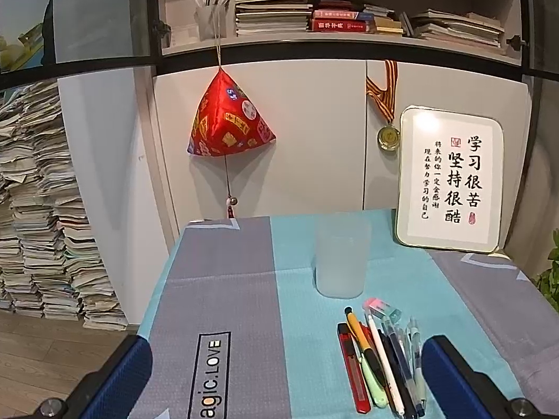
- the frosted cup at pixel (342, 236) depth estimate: 15 inches.
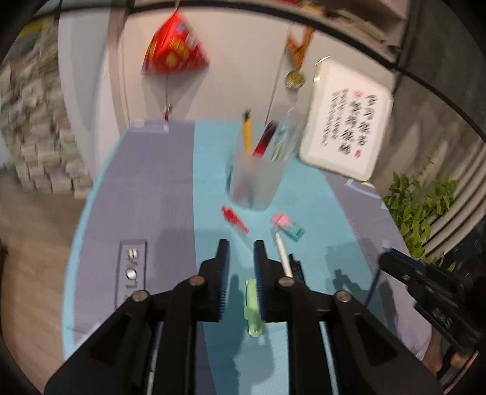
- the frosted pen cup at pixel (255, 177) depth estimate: 9 inches.
